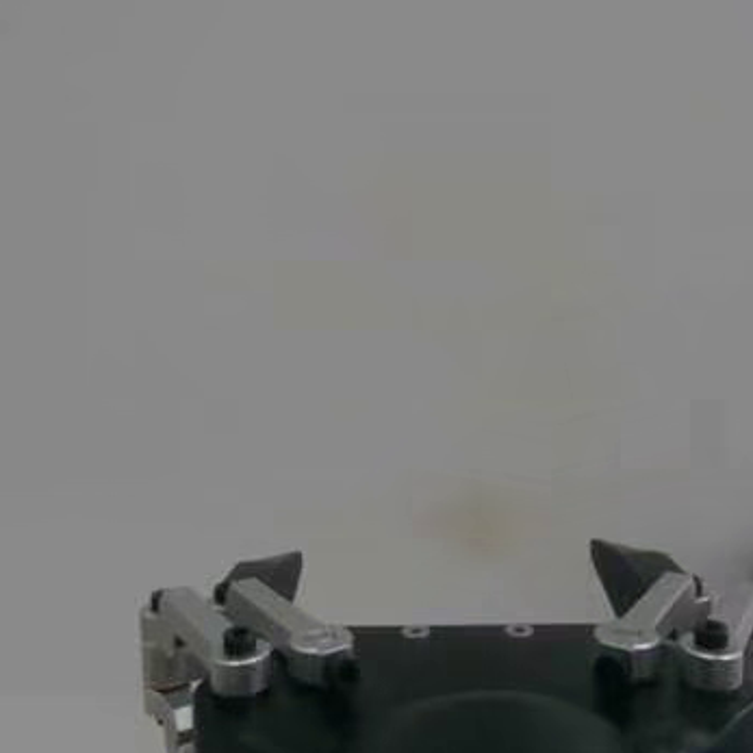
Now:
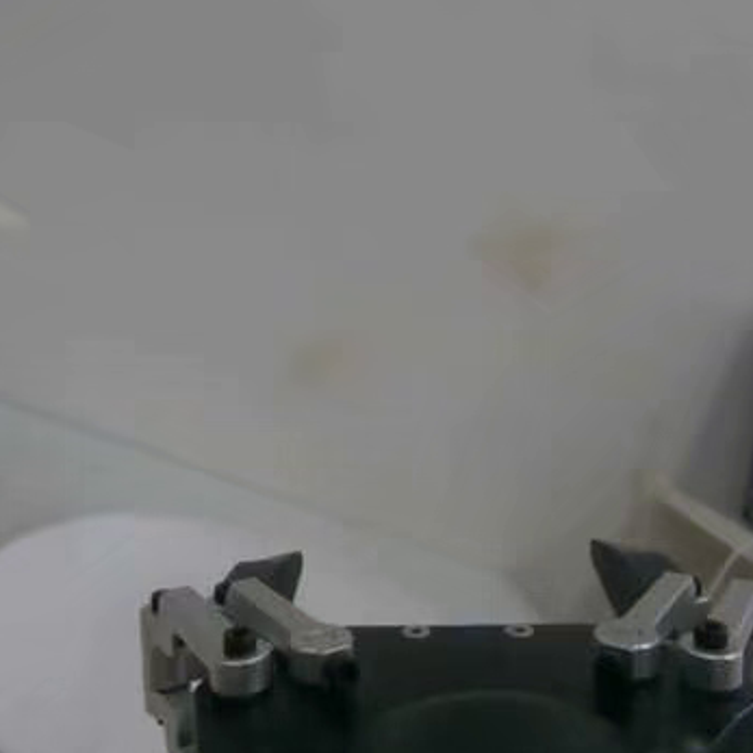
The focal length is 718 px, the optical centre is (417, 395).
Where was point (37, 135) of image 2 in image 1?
out of view
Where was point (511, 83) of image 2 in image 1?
[445, 345]
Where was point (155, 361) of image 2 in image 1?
[86, 694]
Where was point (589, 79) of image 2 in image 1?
[527, 329]
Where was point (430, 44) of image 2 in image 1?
[357, 320]
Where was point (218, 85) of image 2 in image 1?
[142, 393]
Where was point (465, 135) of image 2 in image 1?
[404, 404]
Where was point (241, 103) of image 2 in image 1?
[167, 406]
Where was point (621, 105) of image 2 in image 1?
[566, 349]
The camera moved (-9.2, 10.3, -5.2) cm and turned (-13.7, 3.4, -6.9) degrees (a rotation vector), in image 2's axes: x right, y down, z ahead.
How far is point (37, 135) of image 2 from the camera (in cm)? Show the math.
Same point in image 1: out of view, so can't triangulate
Depth ~ 64.4 cm
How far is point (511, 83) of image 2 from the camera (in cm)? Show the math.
Same point in image 1: (445, 345)
Lens distortion: small
Corrected for the turn = (445, 345) rotated by (13.7, -3.4, 6.9) degrees = (419, 168)
Shift in x = 419 - 511 = -92 px
Pixels from centre = 419 - 417 = 2 px
Depth = (focal length * move right - pixels from centre * move ahead) / shift = (718 * (-9.2) - 2 * (-5.2)) / (-92) = (-6605.6 - (-10.4)) / (-92) = -6595.2 / (-92) = 71.7 cm
